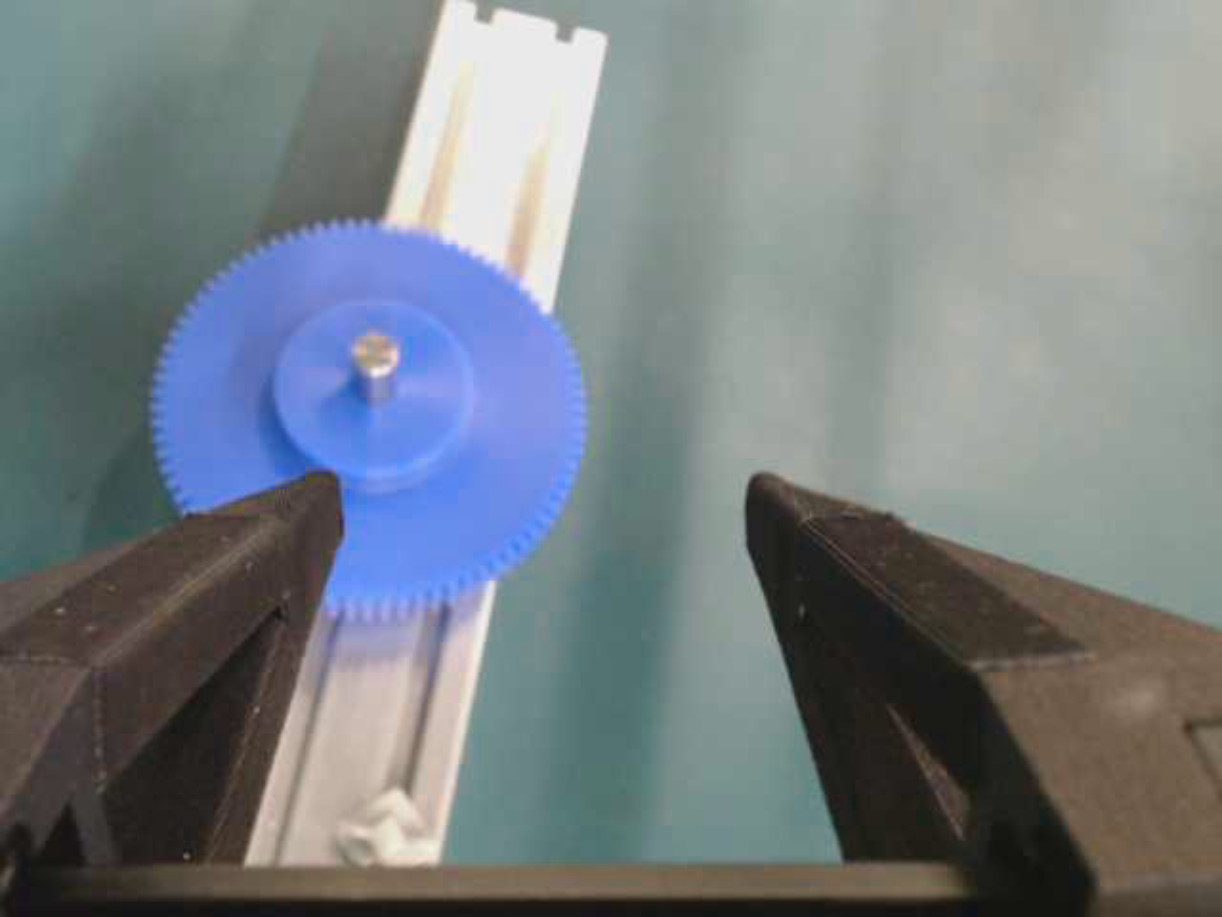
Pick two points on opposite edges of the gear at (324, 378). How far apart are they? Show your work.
Actual span ~ 12.7 cm
Opposite edges: (199, 293), (547, 531)
Span in the image = sqrt((547 - 199)**2 + (531 - 293)**2) = 422 px
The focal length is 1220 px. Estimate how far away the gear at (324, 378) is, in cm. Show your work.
Depth = focal length * actual span / span in the image = 1220 * 12.7 / 422 = 36.7 cm
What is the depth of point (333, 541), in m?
0.162
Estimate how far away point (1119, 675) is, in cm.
9.3
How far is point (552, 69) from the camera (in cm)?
45.3
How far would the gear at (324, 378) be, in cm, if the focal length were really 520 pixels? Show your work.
Depth = focal length * actual span / span in the image = 520 * 12.7 / 422 = 15.6 cm
